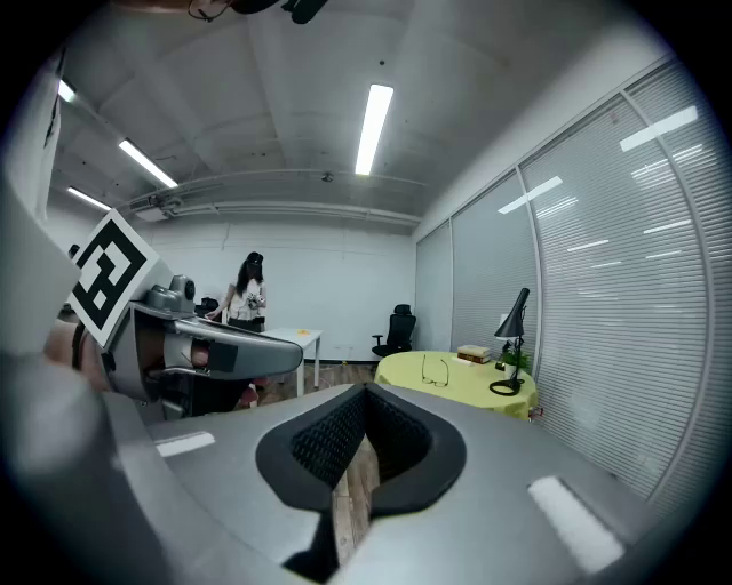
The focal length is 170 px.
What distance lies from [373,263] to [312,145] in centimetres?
246.7

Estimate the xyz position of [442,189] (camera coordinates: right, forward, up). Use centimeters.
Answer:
(121.4, 237.4, 168.8)

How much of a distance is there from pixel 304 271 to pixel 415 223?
7.675 ft

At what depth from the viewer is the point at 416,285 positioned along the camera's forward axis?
127.39 inches

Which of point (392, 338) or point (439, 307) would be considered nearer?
point (439, 307)

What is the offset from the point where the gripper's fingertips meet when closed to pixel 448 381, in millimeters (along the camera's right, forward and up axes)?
(463, 733, -424)

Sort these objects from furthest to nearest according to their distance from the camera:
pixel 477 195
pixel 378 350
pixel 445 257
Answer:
pixel 378 350 > pixel 445 257 > pixel 477 195

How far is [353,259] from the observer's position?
10.811 ft

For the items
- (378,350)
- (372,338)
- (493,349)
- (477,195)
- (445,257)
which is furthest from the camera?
(372,338)

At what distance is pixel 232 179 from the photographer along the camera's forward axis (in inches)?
104.95

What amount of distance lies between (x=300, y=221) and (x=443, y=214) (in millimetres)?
2632

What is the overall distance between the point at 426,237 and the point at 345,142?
2.194 m

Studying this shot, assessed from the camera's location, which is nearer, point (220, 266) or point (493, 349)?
point (493, 349)

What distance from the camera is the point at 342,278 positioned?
323.2cm

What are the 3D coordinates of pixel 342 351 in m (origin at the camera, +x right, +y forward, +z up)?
(-0.441, 3.143, -1.071)

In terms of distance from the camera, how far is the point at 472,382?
803 millimetres

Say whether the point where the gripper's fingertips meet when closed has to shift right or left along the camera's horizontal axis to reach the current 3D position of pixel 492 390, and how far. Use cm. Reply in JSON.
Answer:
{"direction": "right", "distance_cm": 63.2}

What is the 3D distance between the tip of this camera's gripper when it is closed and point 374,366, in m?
3.298

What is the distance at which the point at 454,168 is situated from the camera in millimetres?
2006

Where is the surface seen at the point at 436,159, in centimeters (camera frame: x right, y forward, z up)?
(124.5, 247.0, 240.0)

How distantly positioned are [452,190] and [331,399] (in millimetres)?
2846

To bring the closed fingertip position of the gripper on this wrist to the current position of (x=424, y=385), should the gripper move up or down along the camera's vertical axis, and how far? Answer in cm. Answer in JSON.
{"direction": "down", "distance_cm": 41.0}

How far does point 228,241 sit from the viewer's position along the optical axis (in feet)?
9.442

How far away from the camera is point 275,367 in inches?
4.82

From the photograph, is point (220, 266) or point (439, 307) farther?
point (220, 266)

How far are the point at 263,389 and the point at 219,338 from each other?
2.377m

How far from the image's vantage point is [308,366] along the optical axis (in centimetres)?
287.3
